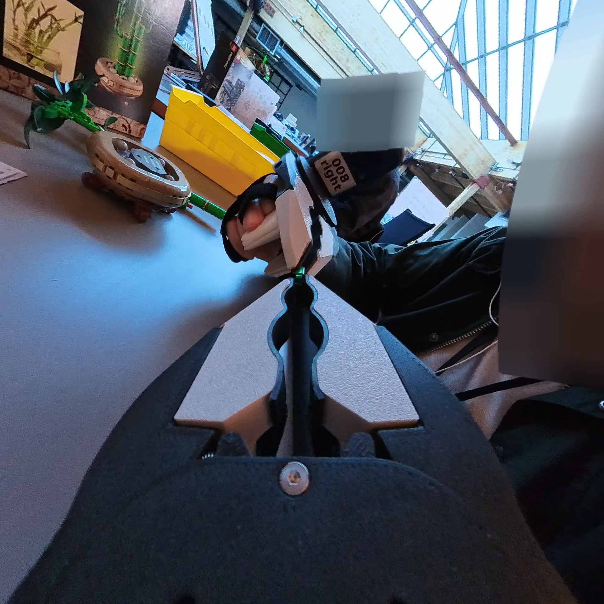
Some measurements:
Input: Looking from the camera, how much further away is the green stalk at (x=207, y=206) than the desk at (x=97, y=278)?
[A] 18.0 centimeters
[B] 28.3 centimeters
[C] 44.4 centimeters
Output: [A] 18.0 centimeters
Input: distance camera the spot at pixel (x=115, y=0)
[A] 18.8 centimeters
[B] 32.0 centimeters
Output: [B] 32.0 centimeters
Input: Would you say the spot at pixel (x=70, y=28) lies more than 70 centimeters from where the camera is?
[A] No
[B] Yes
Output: [A] No
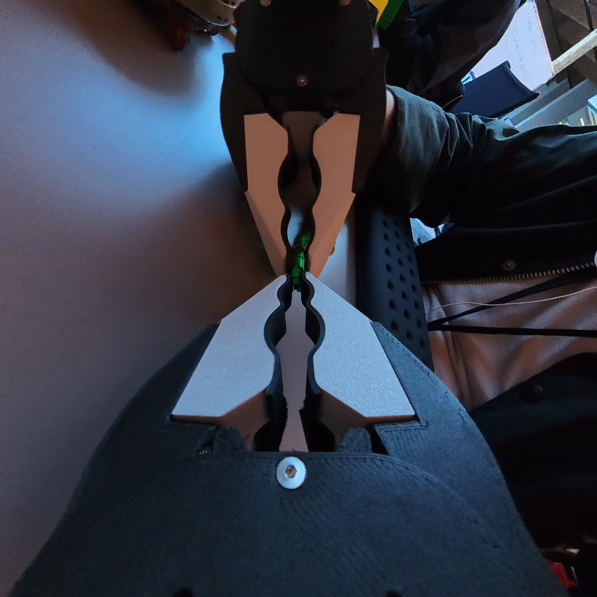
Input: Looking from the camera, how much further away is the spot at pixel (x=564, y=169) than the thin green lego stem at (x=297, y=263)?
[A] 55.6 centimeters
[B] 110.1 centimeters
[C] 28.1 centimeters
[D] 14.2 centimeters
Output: [D] 14.2 centimeters
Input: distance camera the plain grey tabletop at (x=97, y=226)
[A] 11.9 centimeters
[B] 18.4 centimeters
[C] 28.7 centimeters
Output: [A] 11.9 centimeters
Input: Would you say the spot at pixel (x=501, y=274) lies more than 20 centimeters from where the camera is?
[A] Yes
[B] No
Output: [A] Yes
